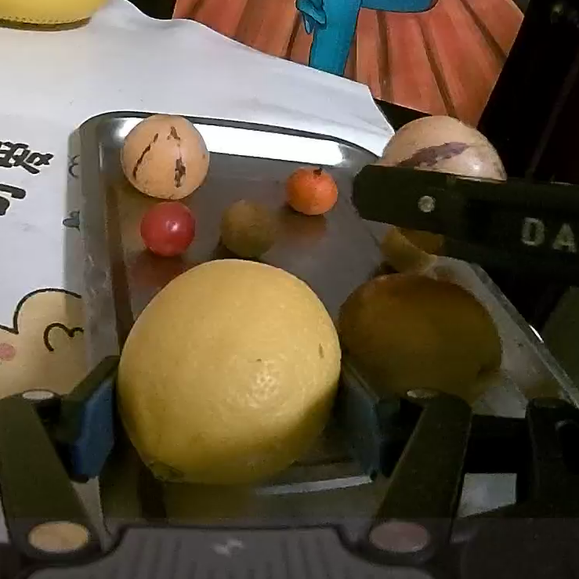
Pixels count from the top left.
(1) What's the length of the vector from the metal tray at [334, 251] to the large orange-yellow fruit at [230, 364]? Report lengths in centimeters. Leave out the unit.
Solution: 19.1
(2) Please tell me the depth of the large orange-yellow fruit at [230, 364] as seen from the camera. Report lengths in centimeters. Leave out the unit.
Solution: 11.9
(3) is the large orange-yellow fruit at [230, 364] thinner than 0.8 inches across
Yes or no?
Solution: No
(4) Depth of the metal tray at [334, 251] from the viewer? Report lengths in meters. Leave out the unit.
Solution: 0.301
